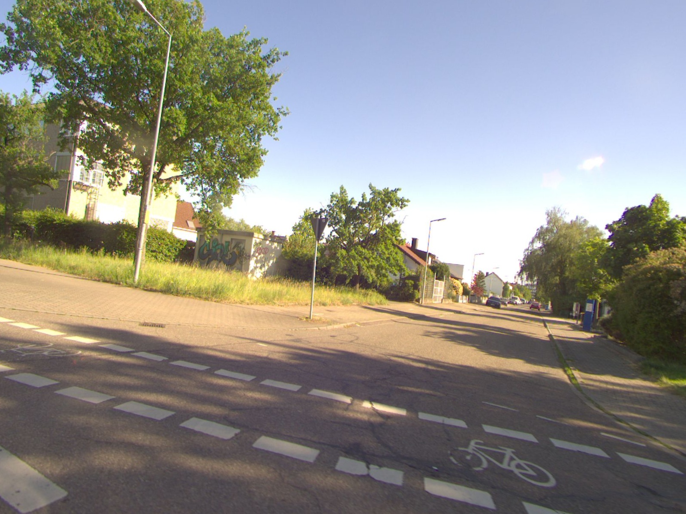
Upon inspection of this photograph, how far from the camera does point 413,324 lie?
17.1 metres

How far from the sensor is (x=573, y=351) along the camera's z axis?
1457 centimetres

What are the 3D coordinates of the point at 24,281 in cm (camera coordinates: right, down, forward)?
(-923, 68, 1187)

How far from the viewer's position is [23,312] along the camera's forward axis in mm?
8071

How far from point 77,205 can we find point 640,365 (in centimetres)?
4015

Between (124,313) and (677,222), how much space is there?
21.1m

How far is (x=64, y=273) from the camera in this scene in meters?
15.4

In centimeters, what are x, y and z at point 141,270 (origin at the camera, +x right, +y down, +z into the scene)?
(-772, 48, 1584)

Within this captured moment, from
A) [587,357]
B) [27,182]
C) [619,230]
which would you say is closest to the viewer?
[587,357]

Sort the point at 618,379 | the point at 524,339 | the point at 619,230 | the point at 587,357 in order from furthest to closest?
the point at 619,230 > the point at 524,339 > the point at 587,357 > the point at 618,379

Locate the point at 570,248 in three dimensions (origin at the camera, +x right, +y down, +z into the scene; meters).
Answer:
(29.96, -1.11, 57.25)

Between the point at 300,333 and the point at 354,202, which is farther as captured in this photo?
the point at 354,202

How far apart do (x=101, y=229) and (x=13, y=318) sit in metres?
18.7

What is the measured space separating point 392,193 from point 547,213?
144ft

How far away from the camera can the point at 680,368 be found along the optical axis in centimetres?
1139

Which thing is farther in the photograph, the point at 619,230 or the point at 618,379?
the point at 619,230

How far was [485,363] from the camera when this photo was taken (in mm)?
9472

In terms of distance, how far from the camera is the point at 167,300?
39.0ft

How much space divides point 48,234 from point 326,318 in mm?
22207

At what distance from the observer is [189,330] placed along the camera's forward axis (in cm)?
882

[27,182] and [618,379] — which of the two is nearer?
[618,379]

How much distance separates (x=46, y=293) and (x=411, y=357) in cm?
912

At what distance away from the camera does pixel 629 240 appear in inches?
769
